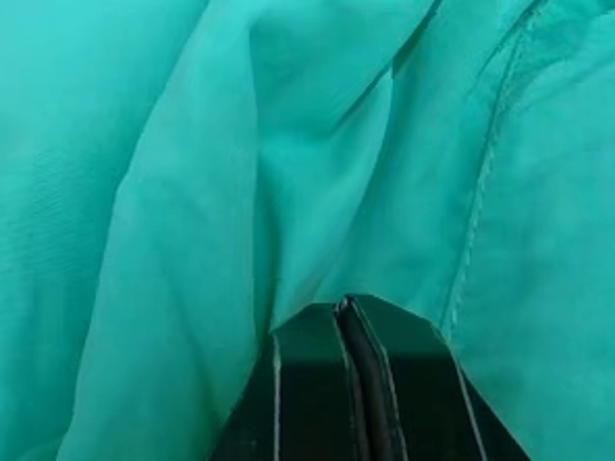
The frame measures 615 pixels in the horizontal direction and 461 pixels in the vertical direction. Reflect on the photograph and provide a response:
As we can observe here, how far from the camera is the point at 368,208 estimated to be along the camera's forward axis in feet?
0.336

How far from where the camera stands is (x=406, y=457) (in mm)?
65

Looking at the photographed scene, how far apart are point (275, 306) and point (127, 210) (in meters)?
0.019

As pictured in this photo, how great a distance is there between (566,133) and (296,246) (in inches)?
1.60

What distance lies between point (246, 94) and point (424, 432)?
0.044 metres

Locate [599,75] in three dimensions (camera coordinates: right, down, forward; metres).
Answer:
(0.039, -0.021, 0.111)

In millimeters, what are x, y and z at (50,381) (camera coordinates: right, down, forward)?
(-26, 15, 82)

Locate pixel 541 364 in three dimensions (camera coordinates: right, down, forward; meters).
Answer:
(0.026, 0.015, 0.093)

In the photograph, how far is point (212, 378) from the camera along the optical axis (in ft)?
0.273

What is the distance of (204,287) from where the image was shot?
0.280ft

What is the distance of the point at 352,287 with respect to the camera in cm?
9.9

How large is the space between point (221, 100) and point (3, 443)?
42 mm

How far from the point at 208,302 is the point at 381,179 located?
0.030 metres

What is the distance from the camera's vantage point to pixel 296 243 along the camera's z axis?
0.094 metres

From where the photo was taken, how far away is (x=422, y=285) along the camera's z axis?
0.331ft

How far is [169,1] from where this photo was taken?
103 mm

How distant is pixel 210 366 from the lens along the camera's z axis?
0.084 meters
